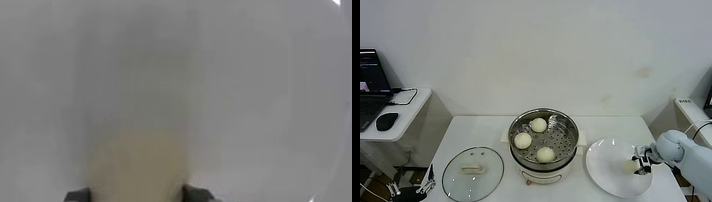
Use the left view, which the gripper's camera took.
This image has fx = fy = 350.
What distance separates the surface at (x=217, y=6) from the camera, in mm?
263
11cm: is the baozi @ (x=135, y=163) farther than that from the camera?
yes
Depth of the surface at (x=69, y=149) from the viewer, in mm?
222
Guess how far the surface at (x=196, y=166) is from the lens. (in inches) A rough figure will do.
10
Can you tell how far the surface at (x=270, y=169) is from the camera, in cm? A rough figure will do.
28
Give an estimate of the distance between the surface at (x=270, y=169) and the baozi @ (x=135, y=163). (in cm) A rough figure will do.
11
